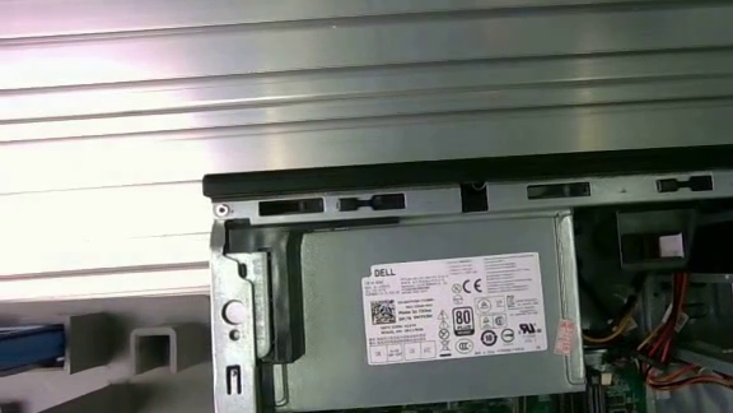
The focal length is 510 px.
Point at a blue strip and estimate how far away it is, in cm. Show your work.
Position in the image: (28, 348)
Edge pixels: (28, 326), (35, 367)
Size in pixels = √((35 - 28)² + (367 - 326)²) = 42 px
Real size ≈ 2.6 cm
Depth = focal length · real size / size in pixels = 510 · 2.6 / 42 = 31.6 cm
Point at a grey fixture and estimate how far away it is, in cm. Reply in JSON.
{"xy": [154, 348], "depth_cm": 34.1}
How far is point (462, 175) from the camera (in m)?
0.21
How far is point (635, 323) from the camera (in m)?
0.35
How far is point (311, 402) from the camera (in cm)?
21.3
